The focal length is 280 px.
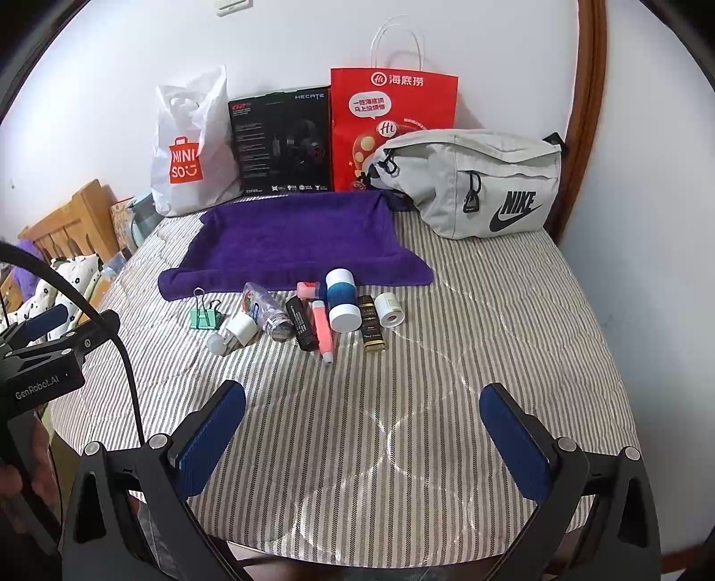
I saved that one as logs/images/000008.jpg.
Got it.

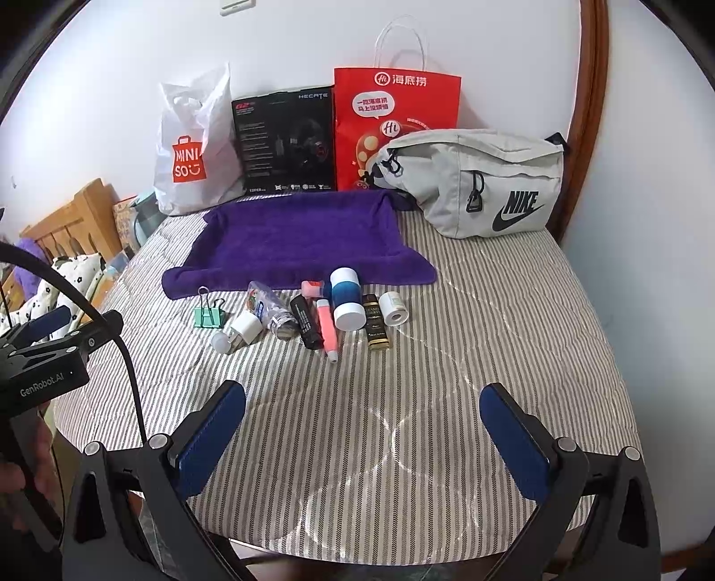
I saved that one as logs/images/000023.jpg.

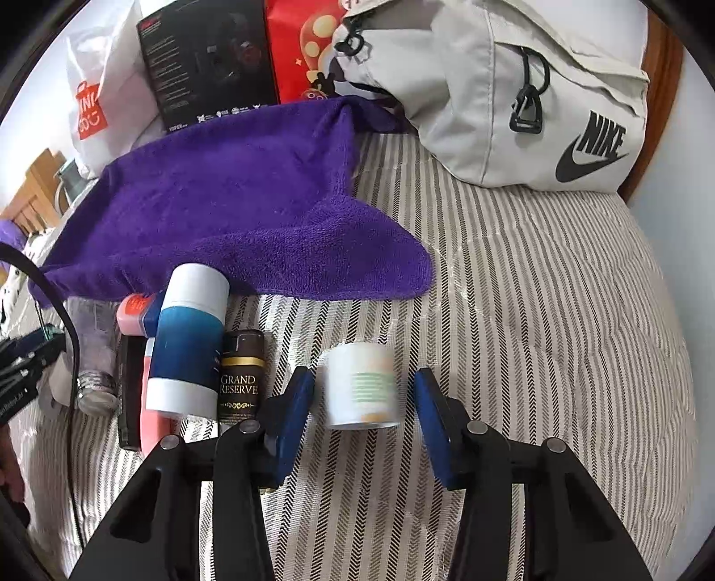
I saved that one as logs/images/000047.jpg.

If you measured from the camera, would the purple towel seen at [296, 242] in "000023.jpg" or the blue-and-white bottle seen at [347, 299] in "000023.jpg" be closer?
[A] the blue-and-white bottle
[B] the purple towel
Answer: A
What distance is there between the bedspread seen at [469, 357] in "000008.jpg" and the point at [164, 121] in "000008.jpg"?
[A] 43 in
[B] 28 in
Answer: B
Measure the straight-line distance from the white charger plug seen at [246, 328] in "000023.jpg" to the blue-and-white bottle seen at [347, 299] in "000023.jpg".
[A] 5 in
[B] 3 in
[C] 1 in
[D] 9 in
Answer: A
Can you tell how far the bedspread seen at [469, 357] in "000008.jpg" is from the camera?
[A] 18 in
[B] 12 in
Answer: B
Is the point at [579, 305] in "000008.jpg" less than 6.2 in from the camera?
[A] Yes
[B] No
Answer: B
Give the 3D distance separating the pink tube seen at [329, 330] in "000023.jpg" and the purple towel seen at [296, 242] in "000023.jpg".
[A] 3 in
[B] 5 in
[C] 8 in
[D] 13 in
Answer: C
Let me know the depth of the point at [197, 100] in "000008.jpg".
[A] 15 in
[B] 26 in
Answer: A
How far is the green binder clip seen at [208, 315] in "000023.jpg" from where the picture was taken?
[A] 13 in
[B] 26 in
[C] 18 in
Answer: A
